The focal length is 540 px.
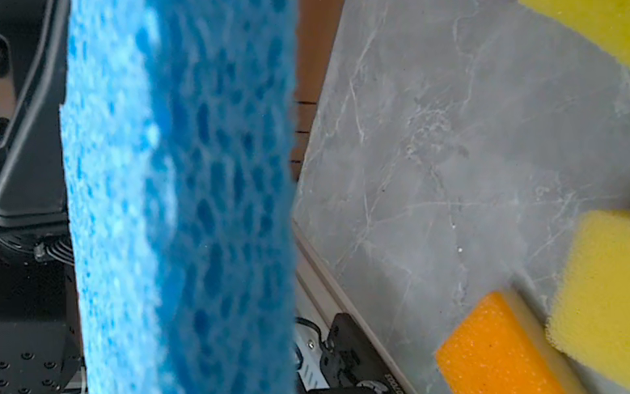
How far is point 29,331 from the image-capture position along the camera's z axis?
0.740 feet

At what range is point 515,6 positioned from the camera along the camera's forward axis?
1.293 feet

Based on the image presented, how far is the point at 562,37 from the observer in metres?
0.367

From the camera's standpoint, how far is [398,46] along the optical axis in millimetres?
492

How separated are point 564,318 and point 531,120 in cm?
11.4

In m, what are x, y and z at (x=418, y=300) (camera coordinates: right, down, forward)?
(0.071, 0.075, 0.466)

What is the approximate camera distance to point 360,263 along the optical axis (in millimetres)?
534

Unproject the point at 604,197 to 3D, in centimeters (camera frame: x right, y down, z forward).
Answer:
(14.1, 0.0, 34.5)

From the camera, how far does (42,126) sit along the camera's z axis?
0.114 meters

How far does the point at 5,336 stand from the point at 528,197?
312 mm

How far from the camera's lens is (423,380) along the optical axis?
45.8 centimetres

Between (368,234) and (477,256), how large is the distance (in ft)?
0.401

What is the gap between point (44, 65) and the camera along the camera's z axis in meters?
0.110

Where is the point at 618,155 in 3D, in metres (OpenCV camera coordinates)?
(0.145, -0.020, 0.339)

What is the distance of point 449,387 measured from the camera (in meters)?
0.436
